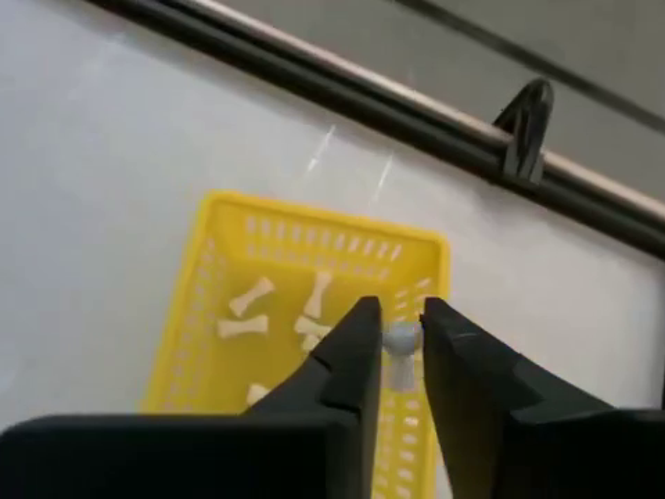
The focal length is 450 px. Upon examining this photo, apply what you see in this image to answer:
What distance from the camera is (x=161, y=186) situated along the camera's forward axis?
263 mm

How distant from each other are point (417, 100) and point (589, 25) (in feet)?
5.559

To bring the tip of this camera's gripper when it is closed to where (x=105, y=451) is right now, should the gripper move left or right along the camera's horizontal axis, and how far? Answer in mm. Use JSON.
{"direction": "left", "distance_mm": 36}

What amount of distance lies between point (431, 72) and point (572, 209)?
121.3 centimetres

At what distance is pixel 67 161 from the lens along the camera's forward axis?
261 millimetres

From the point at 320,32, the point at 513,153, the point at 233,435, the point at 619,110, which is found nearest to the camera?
the point at 233,435

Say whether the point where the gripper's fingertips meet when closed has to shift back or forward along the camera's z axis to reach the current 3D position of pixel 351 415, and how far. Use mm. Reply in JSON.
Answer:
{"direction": "back", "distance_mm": 52}

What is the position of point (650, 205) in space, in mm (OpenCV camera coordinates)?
(215, -30, 286)

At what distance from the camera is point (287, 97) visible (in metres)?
0.292

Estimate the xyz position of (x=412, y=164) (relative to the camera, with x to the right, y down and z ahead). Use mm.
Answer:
(52, -55, 288)

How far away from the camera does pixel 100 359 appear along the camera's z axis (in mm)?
231

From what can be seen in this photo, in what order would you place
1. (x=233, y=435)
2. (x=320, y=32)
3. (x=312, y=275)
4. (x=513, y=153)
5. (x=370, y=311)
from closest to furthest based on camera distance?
1. (x=233, y=435)
2. (x=370, y=311)
3. (x=312, y=275)
4. (x=513, y=153)
5. (x=320, y=32)

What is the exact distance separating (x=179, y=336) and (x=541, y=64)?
63.95 inches

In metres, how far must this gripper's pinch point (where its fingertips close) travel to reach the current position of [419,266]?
0.118

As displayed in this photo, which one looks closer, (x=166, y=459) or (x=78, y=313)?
(x=166, y=459)

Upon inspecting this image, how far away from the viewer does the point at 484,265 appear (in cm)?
27.2

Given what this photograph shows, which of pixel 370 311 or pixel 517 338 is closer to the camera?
pixel 370 311

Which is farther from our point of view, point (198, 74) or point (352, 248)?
point (198, 74)

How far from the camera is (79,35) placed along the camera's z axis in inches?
11.31

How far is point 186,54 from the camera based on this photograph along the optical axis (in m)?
0.292

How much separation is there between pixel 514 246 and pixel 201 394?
0.657 feet

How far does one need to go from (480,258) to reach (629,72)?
1682 millimetres

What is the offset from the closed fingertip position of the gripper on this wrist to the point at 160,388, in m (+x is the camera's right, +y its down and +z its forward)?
(-0.083, 0.034, 0.066)

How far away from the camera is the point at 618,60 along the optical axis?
4.963 ft

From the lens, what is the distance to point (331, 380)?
0.220 feet

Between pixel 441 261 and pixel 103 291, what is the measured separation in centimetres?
17.2

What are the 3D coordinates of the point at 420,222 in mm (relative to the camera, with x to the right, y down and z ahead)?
(55, -17, 276)
